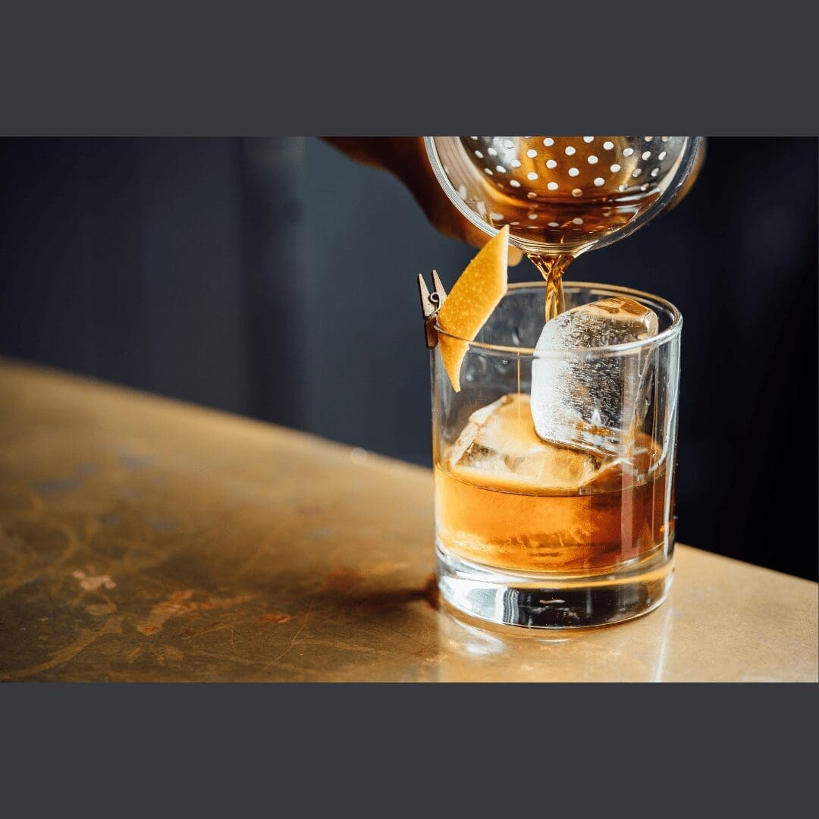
Query: I'm about to grab the second ice cube at (592, 377). How wide is it? Tell me briefly.
Result: The second ice cube at (592, 377): about 3.7 centimeters.
Query: From this photo, how wide is the clothespin clip at (431, 306)? Tell me briefly.
Result: The clothespin clip at (431, 306): about 0.7 centimeters.
Query: Tell me the width of the clear glass tumbler at (546, 488) in the real world. Tell me briefly.
Result: Just about 7.8 centimeters.
Query: How long is the orange peel garnish at (472, 302), measured along its longest visible side? Tell me briefly.
Result: That's around 5.6 centimeters.
